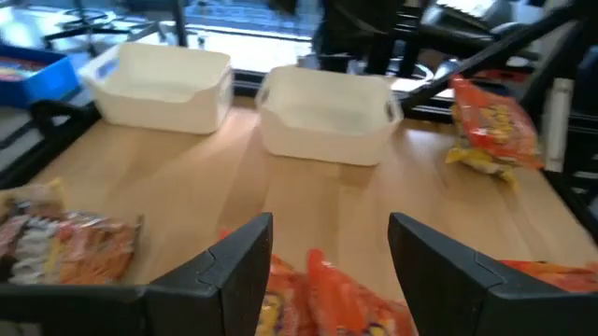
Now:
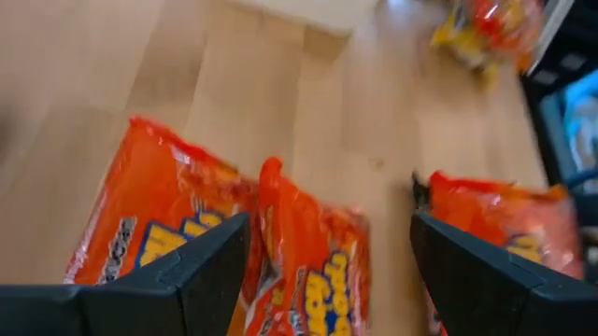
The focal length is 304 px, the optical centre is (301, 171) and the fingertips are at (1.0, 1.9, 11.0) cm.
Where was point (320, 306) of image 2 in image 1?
out of view
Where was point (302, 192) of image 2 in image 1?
[339, 272]
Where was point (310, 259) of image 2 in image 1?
[348, 322]
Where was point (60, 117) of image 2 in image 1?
[174, 237]
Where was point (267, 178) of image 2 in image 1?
[311, 263]
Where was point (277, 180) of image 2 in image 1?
[318, 263]
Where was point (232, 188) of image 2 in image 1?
[287, 276]
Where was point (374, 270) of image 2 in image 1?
out of view
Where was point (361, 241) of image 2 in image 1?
[400, 321]
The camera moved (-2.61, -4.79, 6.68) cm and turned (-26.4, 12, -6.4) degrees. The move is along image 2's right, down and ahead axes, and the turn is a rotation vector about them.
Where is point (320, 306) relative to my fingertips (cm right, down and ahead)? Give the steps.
In image 1: out of view, so can't triangulate
Estimated depth ≈ 17.3 cm
Right of the camera = (x − centre x) × depth ÷ focal length = (320 − 301) × 17.3 ÷ 304 = 1.1 cm
Down from the camera = (y − centre y) × depth ÷ focal length = (306 − 171) × 17.3 ÷ 304 = 7.7 cm
From the fingertips = (right, down, depth) − fingertips = (1.1, 7.7, 17.3) − (1.0, 1.9, 11.0) = (0.1, 5.8, 6.3) cm
If I closed now, would that point be between the fingertips? no
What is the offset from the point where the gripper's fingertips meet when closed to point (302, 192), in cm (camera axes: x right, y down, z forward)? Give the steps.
In image 1: (339, 272)
Lens distortion: small
Corrected for the turn = (339, 272) rotated by (26.4, -12, 6.4) degrees = (271, 128)
Disparity in y = 128 − 192 = -64 px
Pixels from centre = 128 − 171 = -43 px
Depth = (focal length × move down − pixels from centre × move ahead) ÷ disparity = (304 × (-4.79) − (-43) × 6.68) ÷ (-64) = (-1456.16 − (-287.24)) ÷ (-64) = -1168.92 ÷ (-64) = 18.3 cm
Right of the camera = (x − centre x) × depth ÷ focal length = (302 − 301) × 18.3 ÷ 304 = 0.1 cm
Down from the camera = (y − centre y) × depth ÷ focal length = (192 − 171) × 18.3 ÷ 304 = 1.3 cm
From the fingertips = (right, down, depth) − fingertips = (0.1, 1.3, 18.3) − (1.0, 1.9, 11.0) = (-0.9, -0.6, 7.3) cm
If I closed now, would that point be between the fingertips? no
